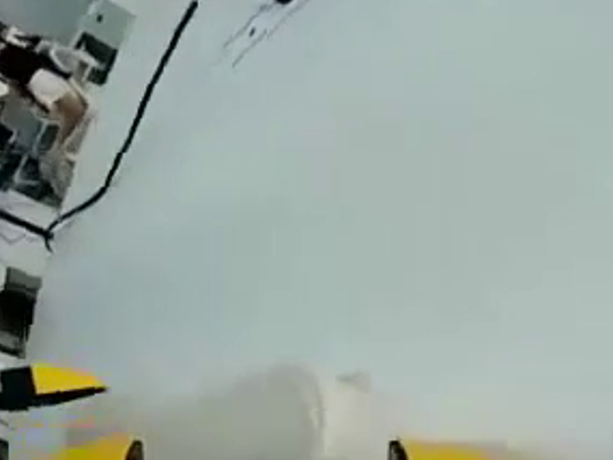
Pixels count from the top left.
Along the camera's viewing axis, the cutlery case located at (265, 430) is 19.7 centimeters out.
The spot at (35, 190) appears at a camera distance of 205.8 centimeters.
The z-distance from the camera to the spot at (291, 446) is 18.4 centimeters.
